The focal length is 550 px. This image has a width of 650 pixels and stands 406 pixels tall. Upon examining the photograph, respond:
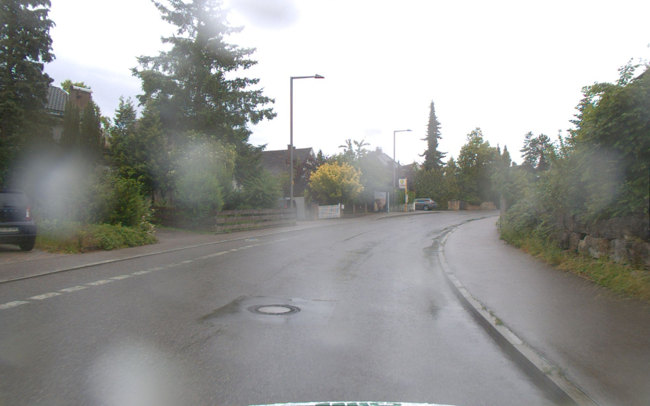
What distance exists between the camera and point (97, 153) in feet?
88.7

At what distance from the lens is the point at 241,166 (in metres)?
29.4

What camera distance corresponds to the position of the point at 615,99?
353 inches

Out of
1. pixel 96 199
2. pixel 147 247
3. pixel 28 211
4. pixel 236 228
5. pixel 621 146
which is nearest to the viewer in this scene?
pixel 621 146

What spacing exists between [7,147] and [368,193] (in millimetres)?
35499

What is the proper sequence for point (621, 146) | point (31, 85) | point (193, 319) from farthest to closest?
point (31, 85) → point (621, 146) → point (193, 319)

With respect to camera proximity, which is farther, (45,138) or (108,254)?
(45,138)

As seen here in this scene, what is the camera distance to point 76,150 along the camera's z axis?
2373 cm

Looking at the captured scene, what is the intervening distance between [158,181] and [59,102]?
32.0 feet

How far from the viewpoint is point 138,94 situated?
100ft

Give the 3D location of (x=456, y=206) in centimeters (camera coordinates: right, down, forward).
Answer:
(1673, 83, 7268)

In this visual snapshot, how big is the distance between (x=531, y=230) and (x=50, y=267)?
1287cm

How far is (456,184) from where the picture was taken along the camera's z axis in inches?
2888

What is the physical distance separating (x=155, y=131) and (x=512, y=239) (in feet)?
55.0

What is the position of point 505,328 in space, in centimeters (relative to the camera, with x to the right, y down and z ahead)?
(204, 142, 636)

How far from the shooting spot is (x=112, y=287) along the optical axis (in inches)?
355

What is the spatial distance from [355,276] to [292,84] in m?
22.2

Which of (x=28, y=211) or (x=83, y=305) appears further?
(x=28, y=211)

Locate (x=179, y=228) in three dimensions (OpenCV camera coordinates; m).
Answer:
(-6.18, 1.12, 22.35)

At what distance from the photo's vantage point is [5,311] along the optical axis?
6931mm

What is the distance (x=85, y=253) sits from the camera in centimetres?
1334

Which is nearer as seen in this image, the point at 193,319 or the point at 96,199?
the point at 193,319

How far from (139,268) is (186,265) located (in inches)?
42.0
